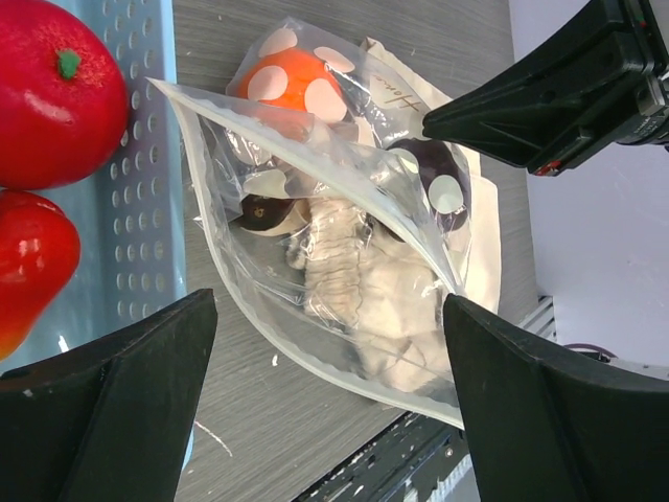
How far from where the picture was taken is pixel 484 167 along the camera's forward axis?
0.599m

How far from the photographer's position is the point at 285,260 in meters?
0.328

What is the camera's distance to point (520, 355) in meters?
0.089

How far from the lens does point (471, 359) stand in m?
0.118

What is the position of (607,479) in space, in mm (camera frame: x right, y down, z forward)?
(43, 36, 64)

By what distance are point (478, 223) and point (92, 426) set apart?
1.617ft

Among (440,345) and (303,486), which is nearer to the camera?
(303,486)

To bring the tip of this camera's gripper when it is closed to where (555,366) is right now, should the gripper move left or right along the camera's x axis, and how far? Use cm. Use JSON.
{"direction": "right", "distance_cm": 4.6}

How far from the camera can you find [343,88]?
27.0 centimetres

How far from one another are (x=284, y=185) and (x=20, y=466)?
0.181 metres

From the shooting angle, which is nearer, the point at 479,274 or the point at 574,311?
the point at 479,274

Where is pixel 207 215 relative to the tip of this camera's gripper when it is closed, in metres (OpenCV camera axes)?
(-0.053, -0.033, 0.027)

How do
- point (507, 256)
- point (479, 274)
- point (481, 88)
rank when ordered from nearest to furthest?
1. point (481, 88)
2. point (479, 274)
3. point (507, 256)

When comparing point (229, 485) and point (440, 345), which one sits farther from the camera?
point (440, 345)

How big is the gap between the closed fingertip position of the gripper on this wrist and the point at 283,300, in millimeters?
181

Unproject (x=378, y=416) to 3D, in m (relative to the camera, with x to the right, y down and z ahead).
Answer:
(0.044, 0.163, 0.407)

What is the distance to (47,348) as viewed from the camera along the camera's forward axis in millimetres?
210

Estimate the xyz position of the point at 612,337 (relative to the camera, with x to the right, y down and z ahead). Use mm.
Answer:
(506, 154, 740)

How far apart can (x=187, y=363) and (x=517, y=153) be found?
0.271 metres

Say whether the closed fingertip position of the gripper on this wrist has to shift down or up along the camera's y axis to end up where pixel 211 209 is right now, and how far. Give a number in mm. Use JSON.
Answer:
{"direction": "up", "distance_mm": 36}

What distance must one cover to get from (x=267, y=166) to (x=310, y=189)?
2.7 cm

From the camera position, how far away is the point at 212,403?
11.03 inches

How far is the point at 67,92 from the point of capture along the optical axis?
6.24 inches

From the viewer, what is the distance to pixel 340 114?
0.264 metres

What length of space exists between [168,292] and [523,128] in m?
0.246

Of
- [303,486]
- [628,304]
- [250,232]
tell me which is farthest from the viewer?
[628,304]

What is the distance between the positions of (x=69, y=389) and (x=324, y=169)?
0.361 feet
